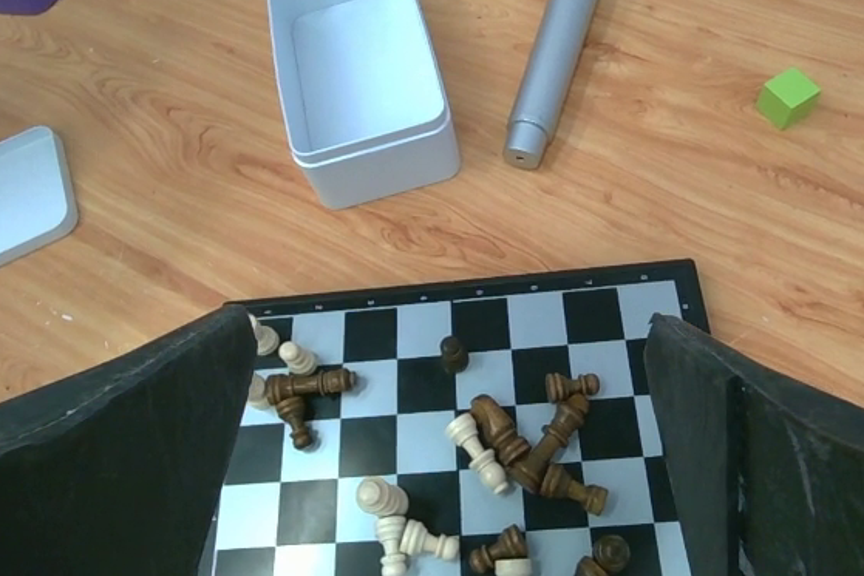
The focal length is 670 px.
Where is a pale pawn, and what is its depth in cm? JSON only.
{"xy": [459, 430], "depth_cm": 34.0}
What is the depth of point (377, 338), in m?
0.383
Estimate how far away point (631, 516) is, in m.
0.324
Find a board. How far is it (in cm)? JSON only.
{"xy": [560, 321], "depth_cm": 37.5}
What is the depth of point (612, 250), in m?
0.409
